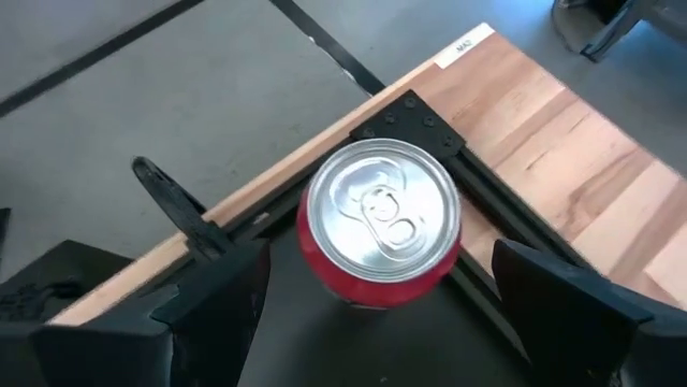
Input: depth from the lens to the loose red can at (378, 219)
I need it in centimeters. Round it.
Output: About 12 centimeters from the camera.
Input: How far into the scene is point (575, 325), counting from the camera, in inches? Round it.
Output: The depth is 3 inches.
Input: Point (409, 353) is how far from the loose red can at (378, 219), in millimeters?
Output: ~131 millimeters
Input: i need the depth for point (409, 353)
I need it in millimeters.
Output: 210 millimeters.
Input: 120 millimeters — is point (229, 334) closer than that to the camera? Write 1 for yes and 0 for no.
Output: 1
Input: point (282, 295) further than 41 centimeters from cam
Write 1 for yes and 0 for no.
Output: 0
